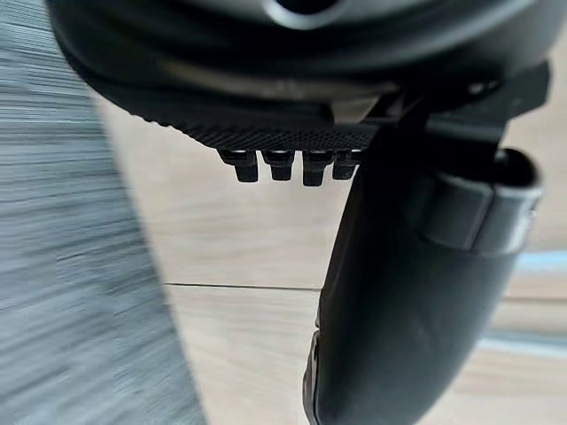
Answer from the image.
depth of the spot at <19, 381>: 44 centimetres
lens-to-spot at <252, 324> distance: 42 centimetres
the spot at <128, 349> vs the spot at <232, 291> nearer camera: the spot at <232, 291>
depth offset the spot at <510, 295> relative to the spot at <185, 130>: 13 centimetres
